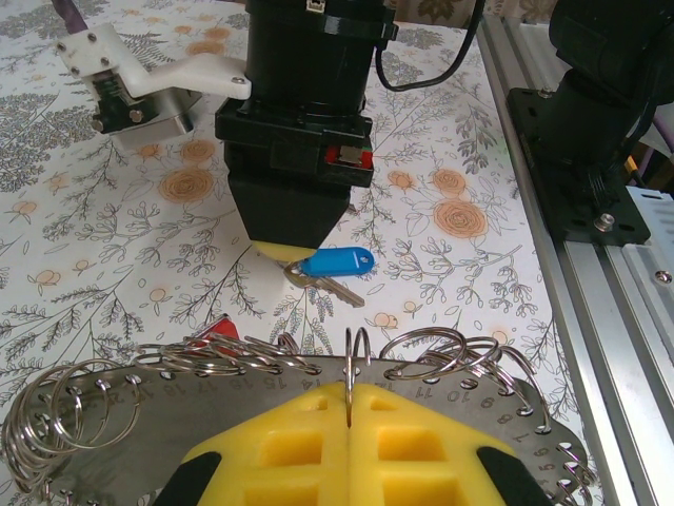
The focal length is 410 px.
What's the horizontal offset of the blue key @ (332,264) from the tool tip in this view? (in millimetres) Roughly is fine. Use a full sentence. Laterally, the blue key @ (332,264) lies away from the gripper tips by 8 mm to the left.
Operator check: the aluminium rail @ (590,285) left or right of TCP? Use a full sentence. The aluminium rail @ (590,285) lies to the gripper's right.
For this image, determine the depth of the aluminium rail @ (590,285). (in millimetres) Roughly is fine. Use a full sentence. The depth at the aluminium rail @ (590,285) is 270 mm.
depth of the blue key @ (332,264)
(in millimetres) Roughly is fine. Use a full sentence. Relative to the camera, the blue key @ (332,264) sits at a depth of 259 mm.
